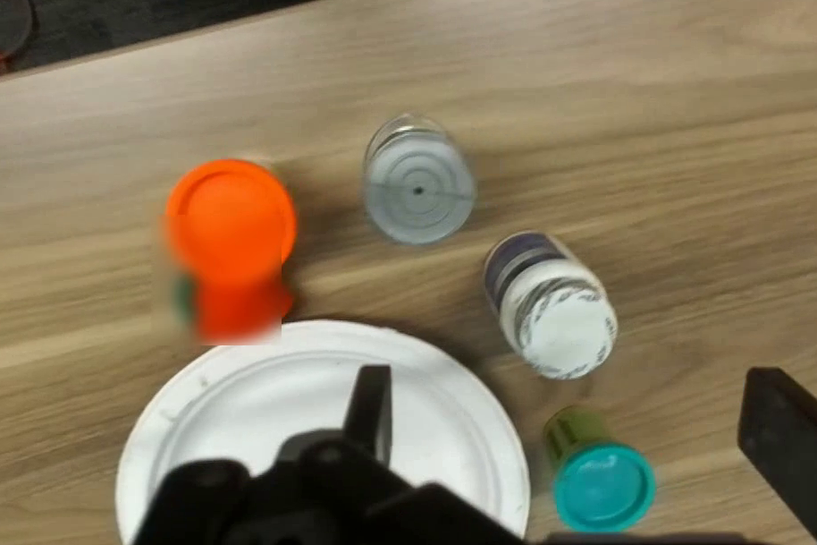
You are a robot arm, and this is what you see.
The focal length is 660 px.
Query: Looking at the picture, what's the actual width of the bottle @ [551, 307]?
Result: 4.7 centimeters
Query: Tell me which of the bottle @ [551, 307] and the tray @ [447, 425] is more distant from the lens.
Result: The tray
